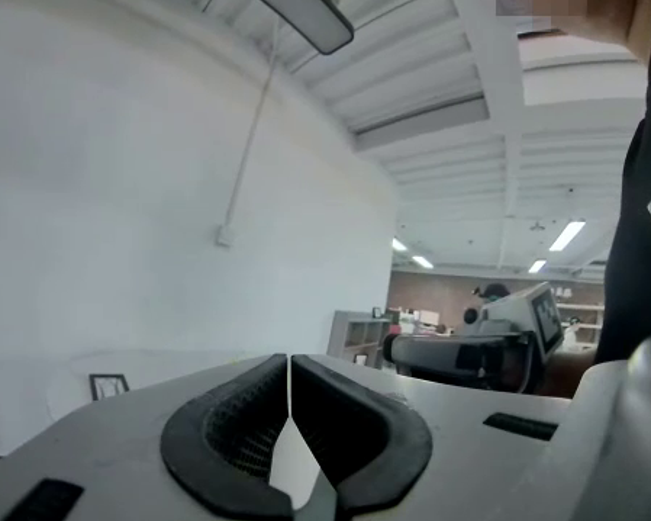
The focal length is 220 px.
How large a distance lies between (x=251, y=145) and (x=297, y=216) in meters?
0.51

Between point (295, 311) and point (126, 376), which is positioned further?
point (295, 311)

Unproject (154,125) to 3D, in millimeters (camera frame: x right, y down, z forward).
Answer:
(-719, -597, 667)

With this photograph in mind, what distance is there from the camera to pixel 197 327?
0.89 metres

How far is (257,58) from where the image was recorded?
40.39 inches

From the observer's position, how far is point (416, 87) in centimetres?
127.0

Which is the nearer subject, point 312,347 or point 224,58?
point 224,58

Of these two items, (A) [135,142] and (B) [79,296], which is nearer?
(B) [79,296]

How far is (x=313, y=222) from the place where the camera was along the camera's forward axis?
1462mm

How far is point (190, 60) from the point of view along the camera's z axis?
0.73 m

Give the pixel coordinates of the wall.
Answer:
(32, 214)

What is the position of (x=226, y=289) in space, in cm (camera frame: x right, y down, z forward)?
(-48.4, 15.0, 100.7)

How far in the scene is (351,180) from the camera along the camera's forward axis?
5.874ft

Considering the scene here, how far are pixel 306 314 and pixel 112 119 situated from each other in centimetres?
151.3

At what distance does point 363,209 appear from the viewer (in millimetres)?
1944

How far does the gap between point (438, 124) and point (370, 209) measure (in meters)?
0.92

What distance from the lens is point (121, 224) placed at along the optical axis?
619mm

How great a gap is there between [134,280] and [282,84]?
1.46m
